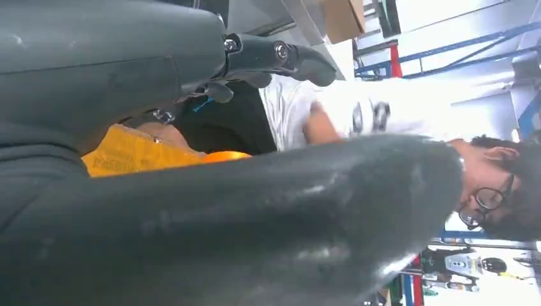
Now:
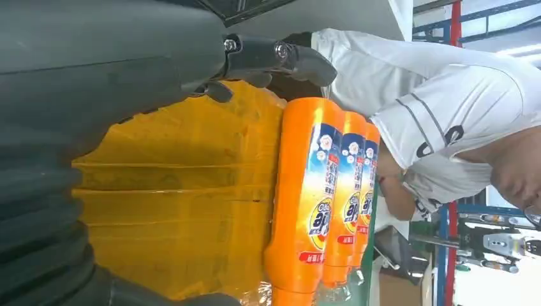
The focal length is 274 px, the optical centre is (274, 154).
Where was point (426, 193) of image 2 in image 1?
hidden
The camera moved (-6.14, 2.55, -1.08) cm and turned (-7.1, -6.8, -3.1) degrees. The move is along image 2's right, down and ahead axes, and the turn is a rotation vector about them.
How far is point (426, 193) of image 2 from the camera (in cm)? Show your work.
Same point in image 1: hidden, so can't triangulate
Depth by eye ~ 85.8 cm
